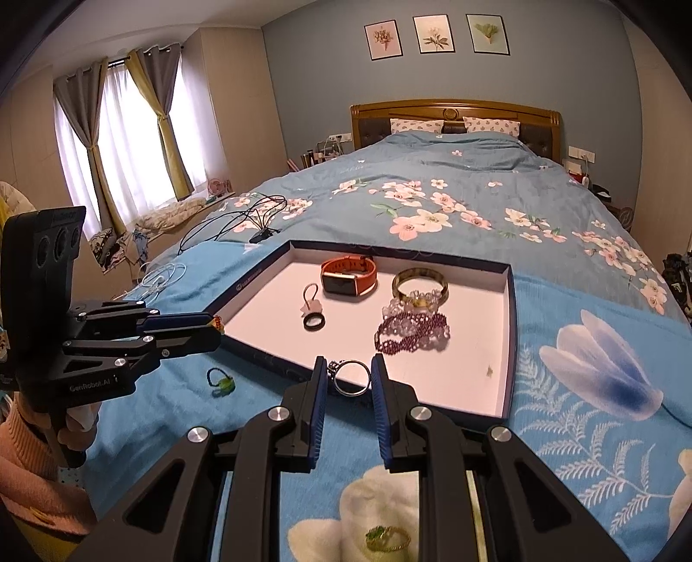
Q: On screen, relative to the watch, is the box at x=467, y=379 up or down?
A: down
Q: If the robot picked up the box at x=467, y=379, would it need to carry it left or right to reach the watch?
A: left
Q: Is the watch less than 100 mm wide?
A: yes
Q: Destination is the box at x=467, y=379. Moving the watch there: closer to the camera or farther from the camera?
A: closer
